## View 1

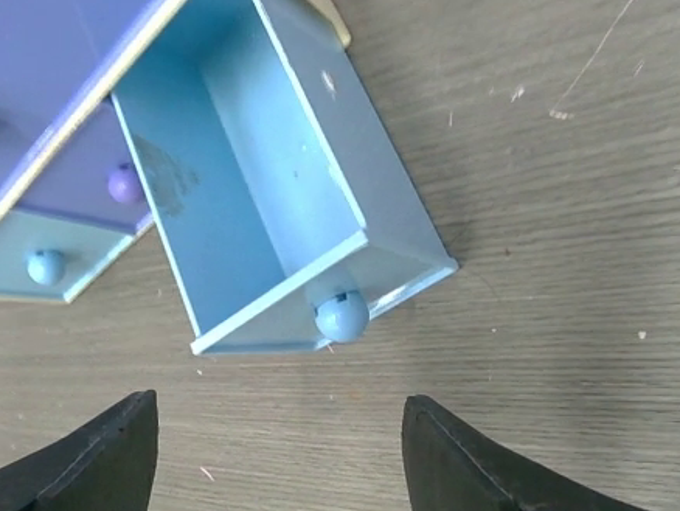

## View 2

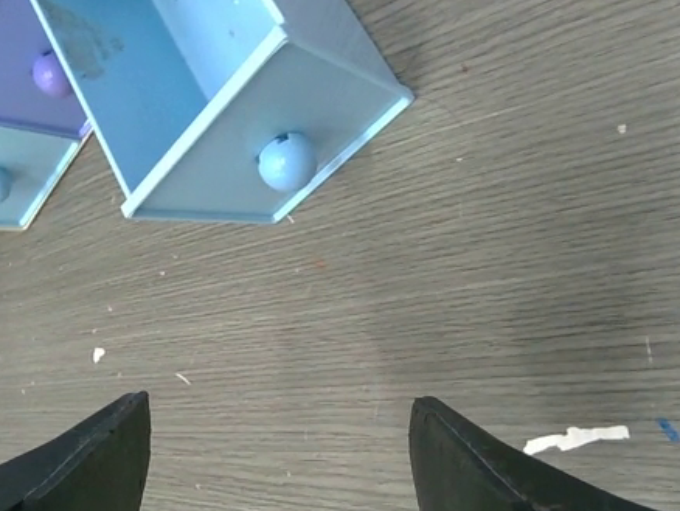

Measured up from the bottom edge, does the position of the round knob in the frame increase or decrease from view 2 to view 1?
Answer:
decrease
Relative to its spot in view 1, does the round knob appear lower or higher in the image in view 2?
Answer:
higher
